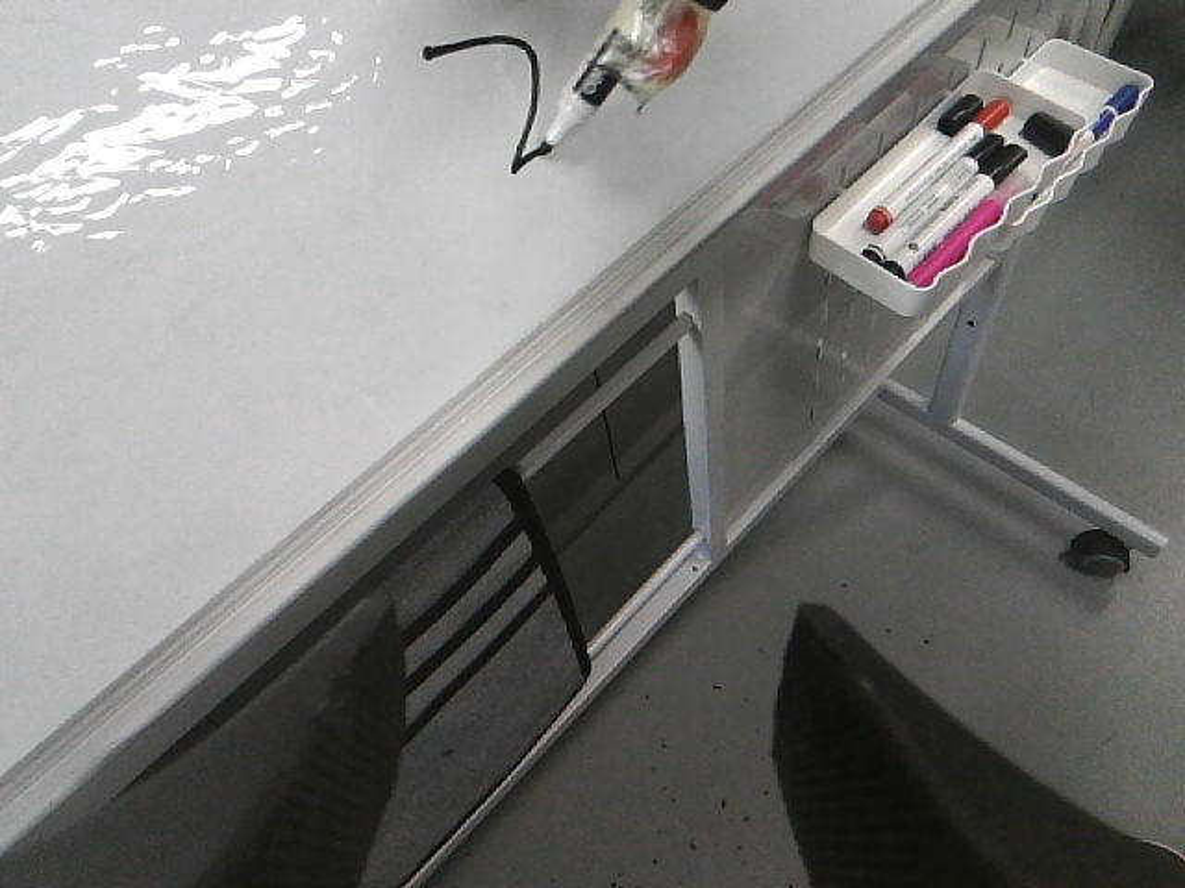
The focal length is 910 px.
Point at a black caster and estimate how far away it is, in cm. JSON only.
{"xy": [1102, 552], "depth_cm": 110.7}
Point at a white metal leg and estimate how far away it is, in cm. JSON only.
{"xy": [1010, 465], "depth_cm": 115.7}
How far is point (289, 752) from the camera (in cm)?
7.7
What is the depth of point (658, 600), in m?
0.722
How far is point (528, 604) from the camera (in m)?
0.518
